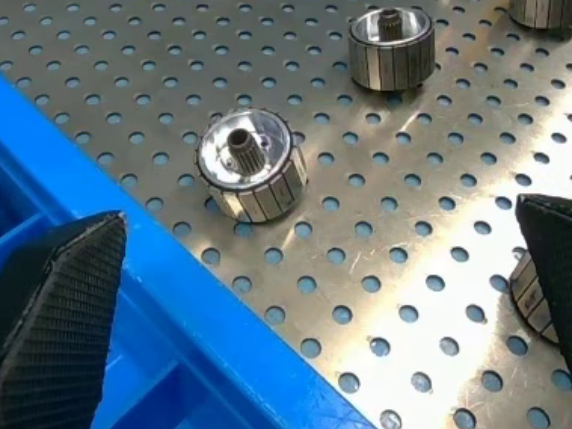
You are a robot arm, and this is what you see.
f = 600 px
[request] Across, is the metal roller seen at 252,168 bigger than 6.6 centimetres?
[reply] No
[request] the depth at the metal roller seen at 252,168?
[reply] From the lens, the metal roller seen at 252,168 is about 0.211 metres away.
